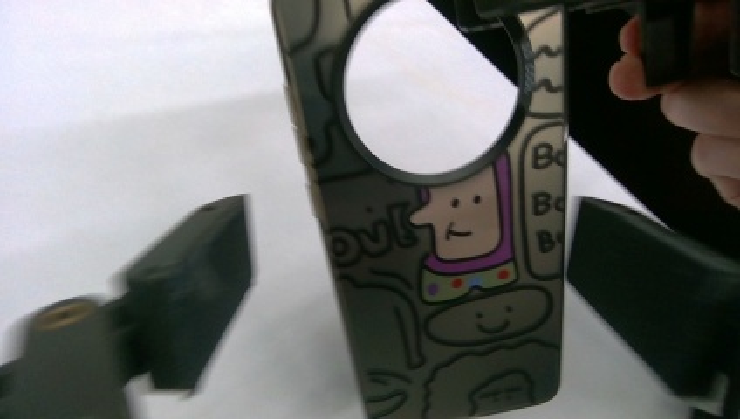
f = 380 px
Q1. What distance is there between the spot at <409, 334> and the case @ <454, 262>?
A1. about 3.1 cm

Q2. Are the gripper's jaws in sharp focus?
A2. No, they look blurry

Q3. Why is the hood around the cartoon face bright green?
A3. The hood around the cartoon face is actually purple, not green.

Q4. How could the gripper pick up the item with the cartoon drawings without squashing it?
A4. Grip its side edges gently

